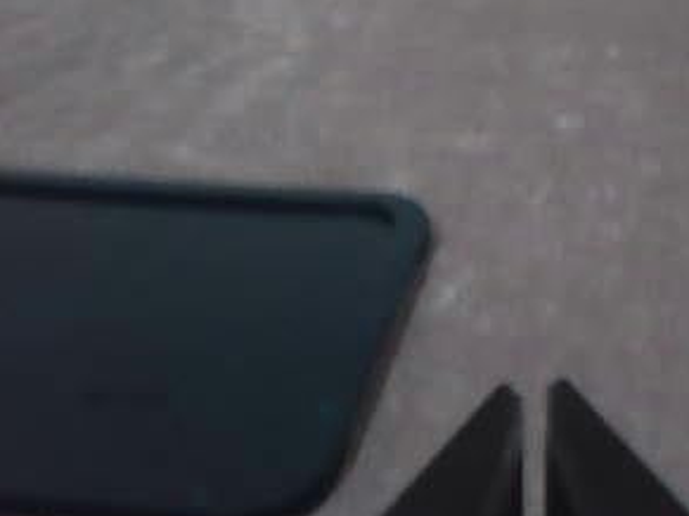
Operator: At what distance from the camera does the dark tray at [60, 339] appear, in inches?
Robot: 14.3
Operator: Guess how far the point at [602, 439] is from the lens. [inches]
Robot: 4.1
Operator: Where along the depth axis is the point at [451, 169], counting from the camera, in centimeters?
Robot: 44.0
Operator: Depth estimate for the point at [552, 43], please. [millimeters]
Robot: 542
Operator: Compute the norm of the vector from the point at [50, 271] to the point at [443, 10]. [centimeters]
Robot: 28.5
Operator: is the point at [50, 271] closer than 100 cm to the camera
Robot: yes
